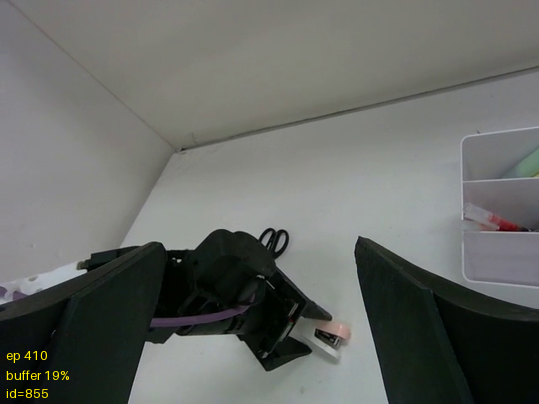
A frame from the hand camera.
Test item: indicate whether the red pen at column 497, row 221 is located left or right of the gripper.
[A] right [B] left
A

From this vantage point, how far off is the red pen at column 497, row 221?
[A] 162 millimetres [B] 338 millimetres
B

